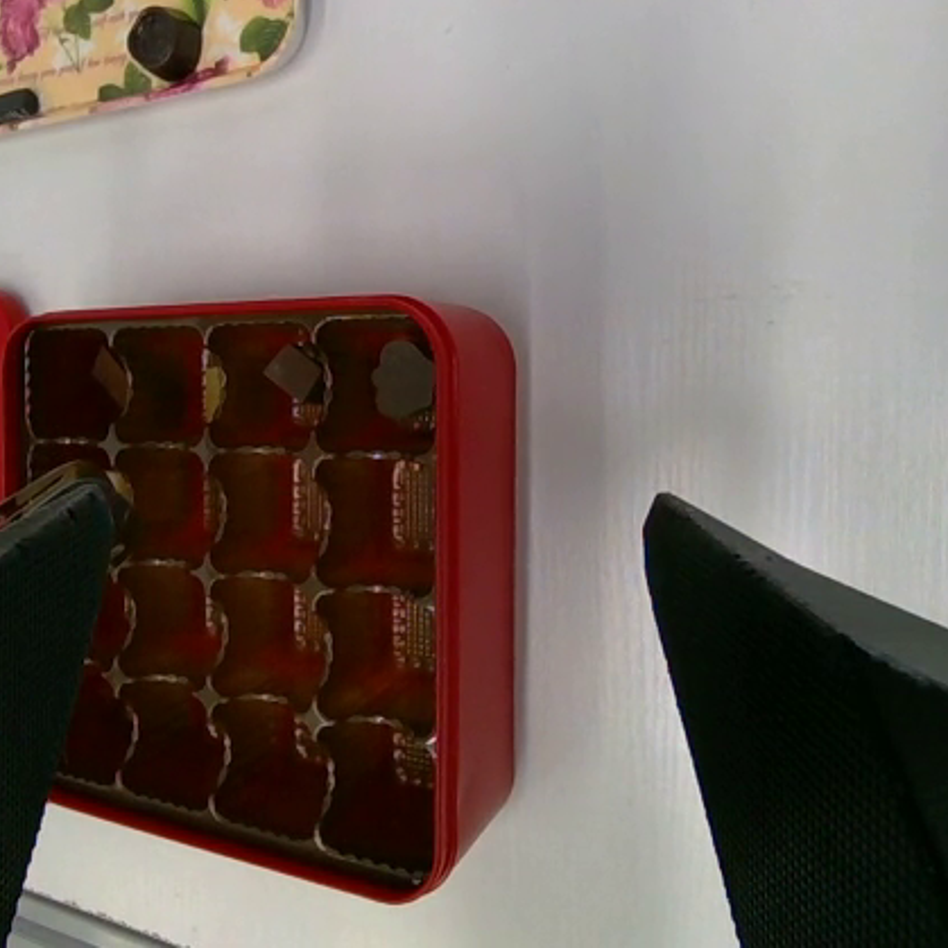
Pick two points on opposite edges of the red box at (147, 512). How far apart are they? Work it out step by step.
True size ≈ 18.2 cm
Edge pixels: (142, 829), (151, 309)
Size in the image = √((151 - 142)² + (829 - 309)²) = 520 px
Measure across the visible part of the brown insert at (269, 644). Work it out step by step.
True size ≈ 4.0 cm
Edge pixels: (269, 578), (269, 693)
Size in the image = 693 - 578 = 115 px
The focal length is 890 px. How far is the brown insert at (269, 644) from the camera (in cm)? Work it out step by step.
Distance = focal length × true size / size in the image = 890 × 4.0 / 115 = 31.0 cm
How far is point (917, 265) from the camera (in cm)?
24.7
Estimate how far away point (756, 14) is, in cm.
26.4
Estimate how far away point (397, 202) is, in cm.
31.9
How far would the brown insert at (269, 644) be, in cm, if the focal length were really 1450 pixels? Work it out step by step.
Distance = focal length × true size / size in the image = 1450 × 4.0 / 115 = 50.4 cm
